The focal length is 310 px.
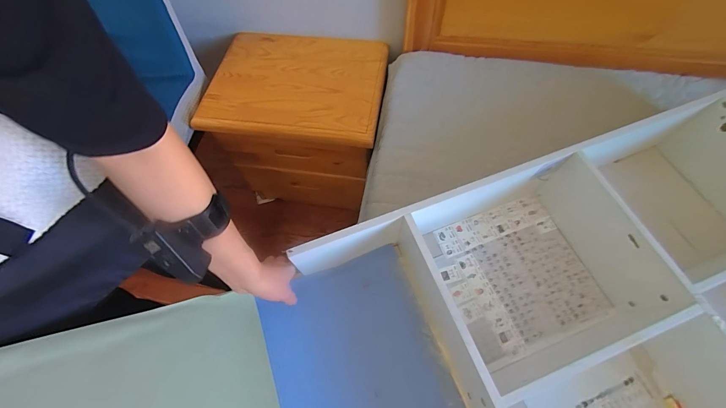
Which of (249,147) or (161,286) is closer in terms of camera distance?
(161,286)

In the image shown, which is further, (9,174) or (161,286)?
(161,286)

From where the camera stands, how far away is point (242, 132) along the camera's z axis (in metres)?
0.755

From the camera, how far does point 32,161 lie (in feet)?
1.118

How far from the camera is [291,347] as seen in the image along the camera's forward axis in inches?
20.24

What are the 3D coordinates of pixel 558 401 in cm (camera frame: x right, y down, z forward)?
(30.1, 30.5, 48.2)

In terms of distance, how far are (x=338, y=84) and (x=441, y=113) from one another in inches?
10.16

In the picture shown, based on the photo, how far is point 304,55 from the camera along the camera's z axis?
2.695ft

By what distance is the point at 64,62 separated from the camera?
207 mm

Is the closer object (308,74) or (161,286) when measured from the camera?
(161,286)

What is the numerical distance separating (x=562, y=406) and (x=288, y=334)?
442mm

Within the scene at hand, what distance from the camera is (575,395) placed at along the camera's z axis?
0.488m

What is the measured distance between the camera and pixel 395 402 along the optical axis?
0.485 meters

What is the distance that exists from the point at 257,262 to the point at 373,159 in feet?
1.232

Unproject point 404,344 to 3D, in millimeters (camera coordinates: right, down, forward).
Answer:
(69, 234, 521)

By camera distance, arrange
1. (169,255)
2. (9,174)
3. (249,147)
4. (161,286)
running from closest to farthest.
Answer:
(169,255) → (9,174) → (161,286) → (249,147)

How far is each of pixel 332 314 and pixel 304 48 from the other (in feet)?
2.236

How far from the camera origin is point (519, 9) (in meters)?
0.682

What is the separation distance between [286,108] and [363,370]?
577 millimetres

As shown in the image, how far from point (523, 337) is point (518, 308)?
47mm

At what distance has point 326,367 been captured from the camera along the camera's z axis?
1.667ft

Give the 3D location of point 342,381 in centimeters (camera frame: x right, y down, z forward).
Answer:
(-3.3, 28.4, 50.0)

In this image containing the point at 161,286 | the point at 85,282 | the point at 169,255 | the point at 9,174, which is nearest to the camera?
the point at 169,255
